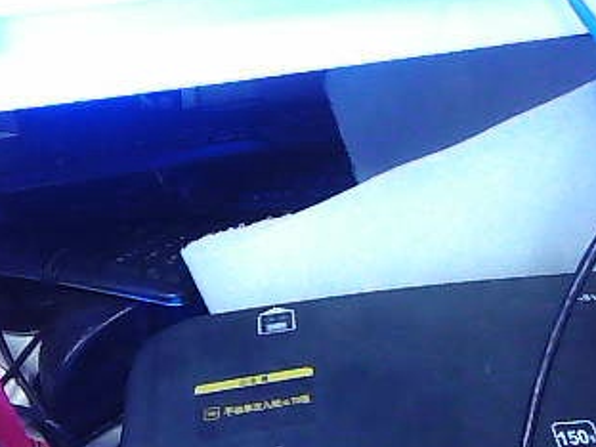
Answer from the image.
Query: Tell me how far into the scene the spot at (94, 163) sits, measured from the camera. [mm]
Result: About 768 millimeters.
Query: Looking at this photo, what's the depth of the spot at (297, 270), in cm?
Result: About 55.1 centimeters.
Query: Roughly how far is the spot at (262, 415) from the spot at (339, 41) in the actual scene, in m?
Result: About 0.200 meters.
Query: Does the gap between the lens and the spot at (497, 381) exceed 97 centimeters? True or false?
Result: False.
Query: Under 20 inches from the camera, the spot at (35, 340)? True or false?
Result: False.
